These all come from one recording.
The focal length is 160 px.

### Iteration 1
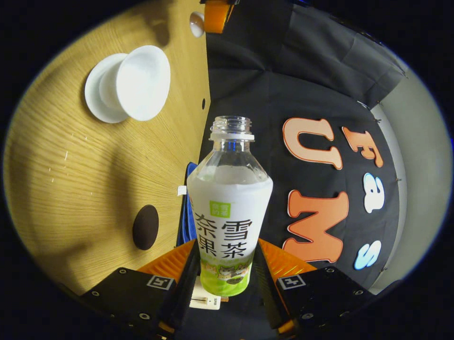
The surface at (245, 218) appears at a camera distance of 8.0 cm.
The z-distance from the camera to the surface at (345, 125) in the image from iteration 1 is 61.1 cm.
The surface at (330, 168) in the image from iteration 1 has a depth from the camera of 54.2 cm.

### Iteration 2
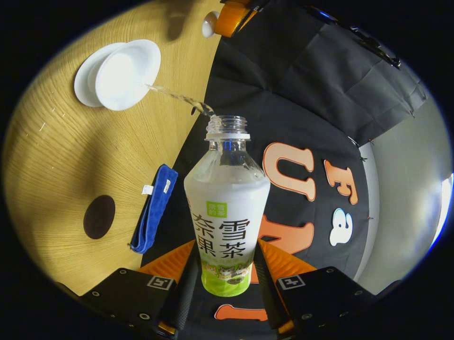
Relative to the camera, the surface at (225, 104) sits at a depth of 65.7 cm.
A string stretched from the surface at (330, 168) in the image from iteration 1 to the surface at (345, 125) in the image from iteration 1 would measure 35.6 cm.
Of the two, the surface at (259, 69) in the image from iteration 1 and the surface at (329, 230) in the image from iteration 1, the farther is the surface at (259, 69) in the image from iteration 1.
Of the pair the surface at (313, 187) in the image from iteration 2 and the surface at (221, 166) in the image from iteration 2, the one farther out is the surface at (313, 187) in the image from iteration 2.
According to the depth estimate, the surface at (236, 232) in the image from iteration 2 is 7.9 cm from the camera.
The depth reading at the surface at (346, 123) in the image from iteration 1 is 61.4 cm.
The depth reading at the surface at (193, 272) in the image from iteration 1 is 8.6 cm.
